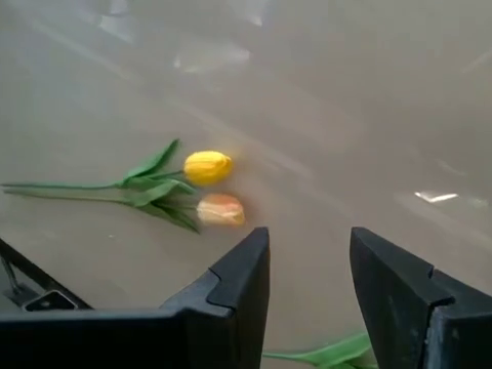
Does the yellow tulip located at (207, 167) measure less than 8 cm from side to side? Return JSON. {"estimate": true}
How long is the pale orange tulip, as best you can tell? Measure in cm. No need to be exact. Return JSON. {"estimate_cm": 5}
